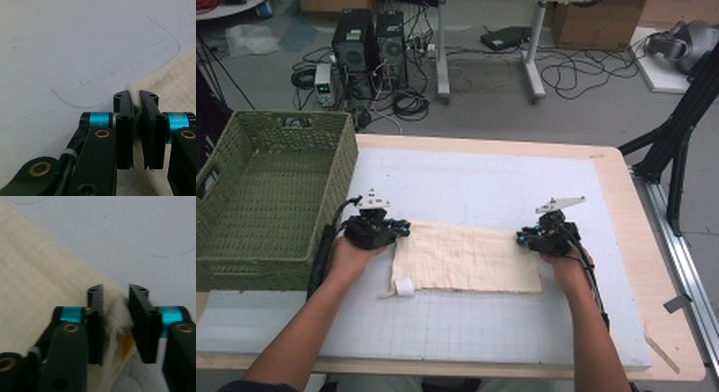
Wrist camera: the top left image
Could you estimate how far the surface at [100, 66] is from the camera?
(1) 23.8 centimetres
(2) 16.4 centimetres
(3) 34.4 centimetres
(2) 16.4 centimetres
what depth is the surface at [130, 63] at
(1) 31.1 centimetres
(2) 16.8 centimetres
(2) 16.8 centimetres
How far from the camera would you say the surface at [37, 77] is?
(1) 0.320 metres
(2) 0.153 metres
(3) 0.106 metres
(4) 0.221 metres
(2) 0.153 metres
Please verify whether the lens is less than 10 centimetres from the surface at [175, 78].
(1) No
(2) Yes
(1) No
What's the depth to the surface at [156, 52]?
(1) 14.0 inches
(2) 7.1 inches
(2) 7.1 inches
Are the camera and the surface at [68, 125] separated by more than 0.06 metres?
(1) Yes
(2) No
(1) Yes
